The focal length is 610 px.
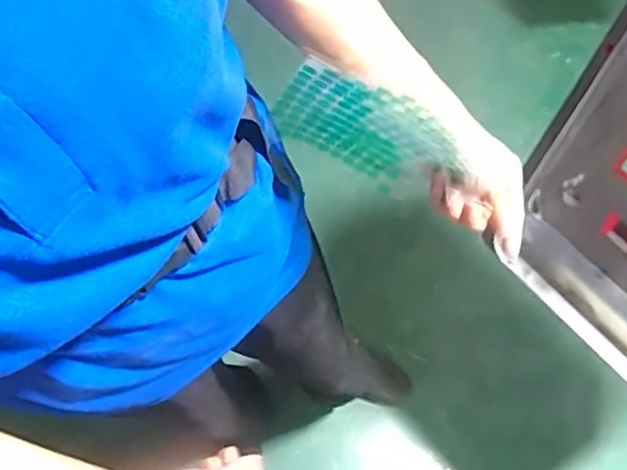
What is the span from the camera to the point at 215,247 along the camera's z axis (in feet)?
1.427

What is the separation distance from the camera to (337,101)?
1.515 feet

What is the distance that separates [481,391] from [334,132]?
939 millimetres

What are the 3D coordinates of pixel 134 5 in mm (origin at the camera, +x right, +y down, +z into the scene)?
(-68, -87, 232)

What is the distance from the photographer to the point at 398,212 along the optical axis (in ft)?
4.537

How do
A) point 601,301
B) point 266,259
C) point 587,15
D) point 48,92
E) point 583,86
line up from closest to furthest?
point 48,92 < point 266,259 < point 583,86 < point 601,301 < point 587,15

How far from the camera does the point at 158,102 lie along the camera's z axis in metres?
0.263

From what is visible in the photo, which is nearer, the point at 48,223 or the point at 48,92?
the point at 48,92

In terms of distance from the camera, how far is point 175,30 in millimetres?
254

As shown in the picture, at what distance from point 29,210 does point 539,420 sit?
1.231 meters

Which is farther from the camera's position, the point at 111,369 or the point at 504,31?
the point at 504,31

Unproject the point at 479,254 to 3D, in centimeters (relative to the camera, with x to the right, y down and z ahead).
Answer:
(35.9, 4.2, 132.5)

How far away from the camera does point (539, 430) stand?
49.22 inches

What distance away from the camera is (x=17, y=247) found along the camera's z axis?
252 millimetres

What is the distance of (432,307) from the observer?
133.3 centimetres

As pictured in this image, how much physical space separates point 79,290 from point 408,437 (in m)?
1.056

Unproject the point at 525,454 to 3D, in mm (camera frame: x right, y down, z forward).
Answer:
(426, 442, 1230)

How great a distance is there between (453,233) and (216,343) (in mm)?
904

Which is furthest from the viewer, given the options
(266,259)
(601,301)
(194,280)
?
(601,301)

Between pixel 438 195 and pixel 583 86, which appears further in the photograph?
pixel 583 86

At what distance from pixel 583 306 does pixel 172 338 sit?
0.581 meters

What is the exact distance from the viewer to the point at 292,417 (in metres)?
1.230

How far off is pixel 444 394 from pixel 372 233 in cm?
38.2
